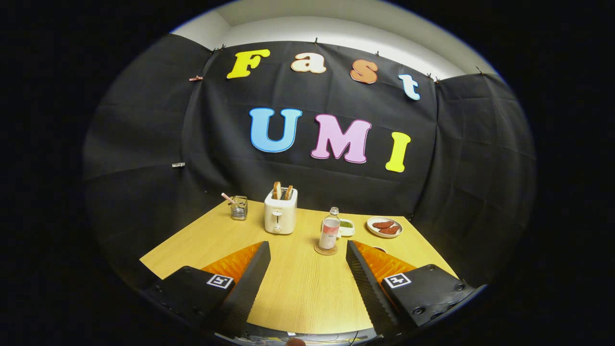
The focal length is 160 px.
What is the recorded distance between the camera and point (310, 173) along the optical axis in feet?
3.037

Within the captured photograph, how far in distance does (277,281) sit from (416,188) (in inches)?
44.43

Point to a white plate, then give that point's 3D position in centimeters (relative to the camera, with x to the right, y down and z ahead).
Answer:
(384, 227), at (36.5, 27.2, 69.1)

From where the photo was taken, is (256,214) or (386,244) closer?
(386,244)

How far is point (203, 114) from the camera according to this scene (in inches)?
29.99

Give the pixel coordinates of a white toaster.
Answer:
(280, 212)

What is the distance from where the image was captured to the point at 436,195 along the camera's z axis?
2.971 ft

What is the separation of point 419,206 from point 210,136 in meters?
1.608

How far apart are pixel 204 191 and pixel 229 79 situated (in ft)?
2.904

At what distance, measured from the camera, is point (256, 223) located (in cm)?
66.5

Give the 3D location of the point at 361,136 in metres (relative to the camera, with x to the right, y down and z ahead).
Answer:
(0.302, -0.295, 0.882)

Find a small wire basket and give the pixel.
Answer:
(239,207)

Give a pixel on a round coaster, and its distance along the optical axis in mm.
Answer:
(325,251), 512 mm

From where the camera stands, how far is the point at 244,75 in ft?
2.382

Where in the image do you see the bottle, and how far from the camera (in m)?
(329, 230), 0.492 m

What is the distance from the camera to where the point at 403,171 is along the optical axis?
37.57 inches

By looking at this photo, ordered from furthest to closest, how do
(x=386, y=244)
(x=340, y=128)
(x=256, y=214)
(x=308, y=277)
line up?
(x=340, y=128)
(x=256, y=214)
(x=386, y=244)
(x=308, y=277)

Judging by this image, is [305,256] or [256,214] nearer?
[305,256]

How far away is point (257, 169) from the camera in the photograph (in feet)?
2.941

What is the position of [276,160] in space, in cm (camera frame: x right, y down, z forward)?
(-20.2, -12.8, 89.4)

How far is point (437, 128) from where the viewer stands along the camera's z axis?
868 mm

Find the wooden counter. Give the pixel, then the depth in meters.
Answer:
(302, 292), 0.314 meters

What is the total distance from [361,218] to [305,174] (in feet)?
1.415
